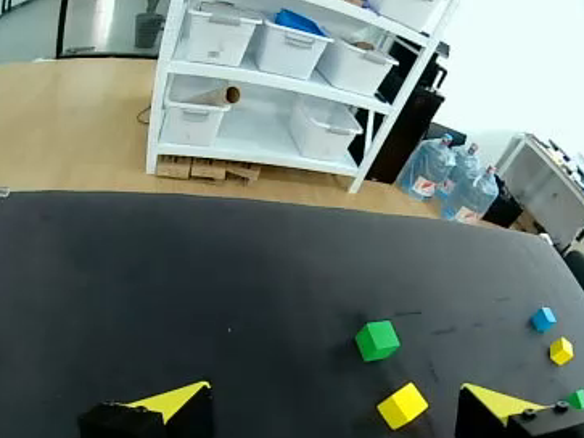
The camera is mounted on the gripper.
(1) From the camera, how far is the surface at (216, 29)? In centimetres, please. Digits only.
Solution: 115.7
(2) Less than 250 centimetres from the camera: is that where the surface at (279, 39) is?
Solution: Yes
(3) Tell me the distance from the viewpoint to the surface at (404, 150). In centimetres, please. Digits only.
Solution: 192.6
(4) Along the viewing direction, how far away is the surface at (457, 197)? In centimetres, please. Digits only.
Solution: 196.5
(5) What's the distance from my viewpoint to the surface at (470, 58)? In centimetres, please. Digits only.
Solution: 189.4
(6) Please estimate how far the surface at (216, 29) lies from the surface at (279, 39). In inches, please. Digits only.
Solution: 10.0
